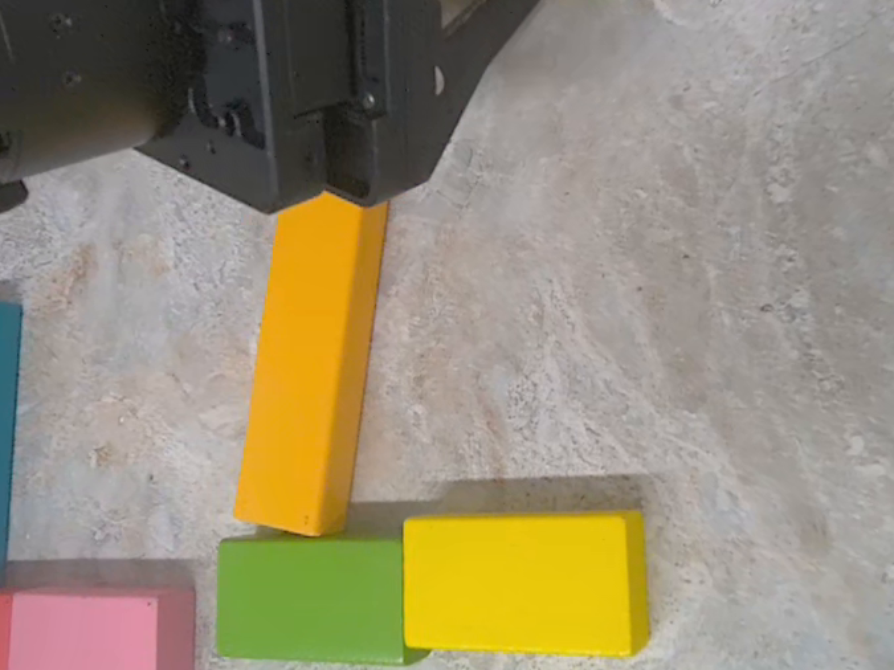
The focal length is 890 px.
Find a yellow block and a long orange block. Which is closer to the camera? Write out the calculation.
Yellow block: pixel (525, 581), depth ≈ 21.6 cm
Long orange block: pixel (321, 299), depth ≈ 25.2 cm
Depths: 21.6 < 25.2
Closer: yellow block
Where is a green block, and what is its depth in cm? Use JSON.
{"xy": [313, 597], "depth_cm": 23.8}
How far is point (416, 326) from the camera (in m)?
0.255
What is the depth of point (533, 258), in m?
0.244
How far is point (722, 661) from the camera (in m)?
0.210
